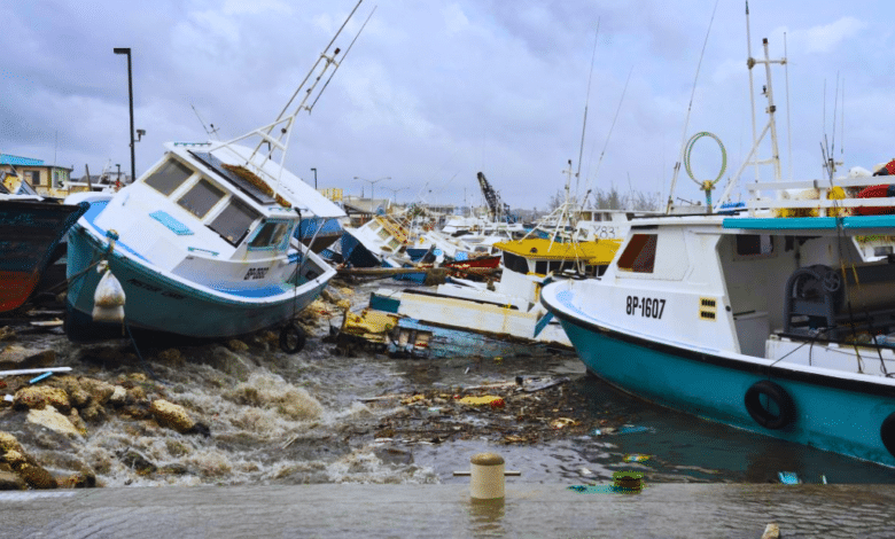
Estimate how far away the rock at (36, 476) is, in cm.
691.8
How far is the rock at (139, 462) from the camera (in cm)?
857.0
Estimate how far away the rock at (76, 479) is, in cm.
737.1
